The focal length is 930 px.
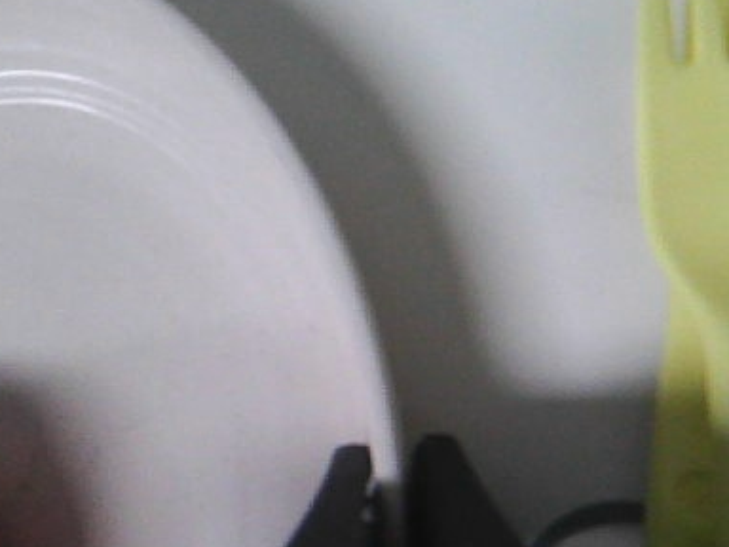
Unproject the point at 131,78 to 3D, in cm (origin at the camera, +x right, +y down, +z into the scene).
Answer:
(-3.8, -3.2, 15.5)

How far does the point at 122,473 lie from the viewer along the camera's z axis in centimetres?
15.3

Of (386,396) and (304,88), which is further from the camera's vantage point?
(304,88)

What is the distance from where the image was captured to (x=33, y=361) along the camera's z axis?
0.539ft

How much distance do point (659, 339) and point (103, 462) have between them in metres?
0.09

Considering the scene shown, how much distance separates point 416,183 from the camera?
139 millimetres

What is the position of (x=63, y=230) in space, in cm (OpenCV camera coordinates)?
(-5.2, -0.7, 16.4)

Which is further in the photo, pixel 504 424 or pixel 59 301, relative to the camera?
pixel 59 301

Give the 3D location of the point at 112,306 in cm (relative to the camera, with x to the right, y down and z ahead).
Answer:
(-4.2, 0.6, 15.8)

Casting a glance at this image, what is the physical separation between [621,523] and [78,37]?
0.12m

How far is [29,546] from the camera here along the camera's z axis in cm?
15.9

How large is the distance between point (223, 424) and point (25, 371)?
0.04 meters

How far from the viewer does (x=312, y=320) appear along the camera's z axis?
138 mm

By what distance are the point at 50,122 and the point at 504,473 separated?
101 mm

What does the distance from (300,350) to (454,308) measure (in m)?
0.02

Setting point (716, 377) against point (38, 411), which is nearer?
point (716, 377)

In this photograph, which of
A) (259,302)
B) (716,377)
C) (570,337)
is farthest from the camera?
(259,302)

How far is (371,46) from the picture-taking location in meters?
0.15

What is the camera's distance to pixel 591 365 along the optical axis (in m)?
0.12

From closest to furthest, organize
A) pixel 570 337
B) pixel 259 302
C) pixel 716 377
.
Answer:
pixel 716 377 < pixel 570 337 < pixel 259 302

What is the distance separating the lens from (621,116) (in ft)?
0.41

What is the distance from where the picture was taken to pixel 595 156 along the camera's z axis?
0.12 metres
